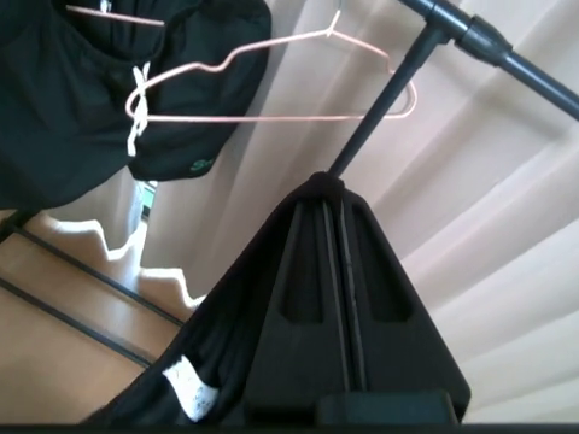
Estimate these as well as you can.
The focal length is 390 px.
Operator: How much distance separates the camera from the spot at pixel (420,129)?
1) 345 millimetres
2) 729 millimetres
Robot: 2)
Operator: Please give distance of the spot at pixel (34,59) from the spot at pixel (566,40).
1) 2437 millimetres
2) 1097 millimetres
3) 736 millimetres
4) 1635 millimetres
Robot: 3)
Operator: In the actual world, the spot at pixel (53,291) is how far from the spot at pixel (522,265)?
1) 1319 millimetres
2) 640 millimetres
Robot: 1)
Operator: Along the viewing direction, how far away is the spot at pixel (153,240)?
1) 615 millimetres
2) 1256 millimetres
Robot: 2)
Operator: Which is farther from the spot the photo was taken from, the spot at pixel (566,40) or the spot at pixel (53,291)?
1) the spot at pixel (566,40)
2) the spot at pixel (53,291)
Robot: 2)
